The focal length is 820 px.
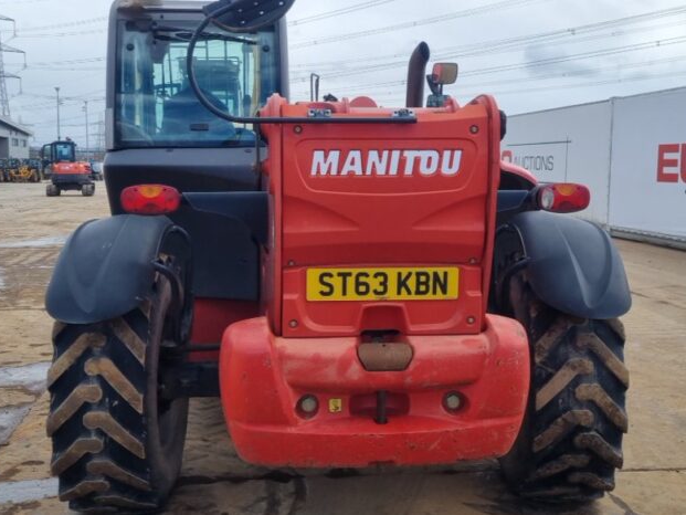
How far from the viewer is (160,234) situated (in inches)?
136

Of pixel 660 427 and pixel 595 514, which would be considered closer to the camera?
pixel 595 514

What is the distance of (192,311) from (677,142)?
12.3m

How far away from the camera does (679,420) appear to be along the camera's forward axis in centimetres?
501

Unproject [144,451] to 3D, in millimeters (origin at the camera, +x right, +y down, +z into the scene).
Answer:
(-782, 762, 3216)

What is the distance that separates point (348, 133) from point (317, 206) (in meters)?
0.28

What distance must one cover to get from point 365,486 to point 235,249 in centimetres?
136

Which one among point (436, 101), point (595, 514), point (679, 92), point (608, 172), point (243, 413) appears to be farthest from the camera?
point (608, 172)

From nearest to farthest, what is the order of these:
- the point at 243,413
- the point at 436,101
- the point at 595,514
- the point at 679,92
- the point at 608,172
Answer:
the point at 243,413 → the point at 595,514 → the point at 436,101 → the point at 679,92 → the point at 608,172

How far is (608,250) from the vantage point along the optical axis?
345 cm

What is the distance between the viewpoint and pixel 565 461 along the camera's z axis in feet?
11.0

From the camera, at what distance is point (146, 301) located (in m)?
3.23

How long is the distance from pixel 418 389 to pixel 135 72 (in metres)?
3.15

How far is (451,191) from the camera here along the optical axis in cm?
293

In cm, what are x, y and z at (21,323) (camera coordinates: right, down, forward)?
(-312, 64, 790)

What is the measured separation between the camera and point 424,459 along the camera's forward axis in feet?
9.63

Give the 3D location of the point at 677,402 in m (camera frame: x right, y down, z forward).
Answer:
(2.16, 0.94, 5.38)

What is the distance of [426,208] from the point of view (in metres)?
2.93

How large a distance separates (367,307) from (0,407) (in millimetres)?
3314

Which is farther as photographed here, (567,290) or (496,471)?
(496,471)

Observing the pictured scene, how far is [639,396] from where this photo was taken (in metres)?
5.51

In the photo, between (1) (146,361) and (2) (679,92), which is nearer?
(1) (146,361)

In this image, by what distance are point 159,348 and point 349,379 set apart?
0.94 meters
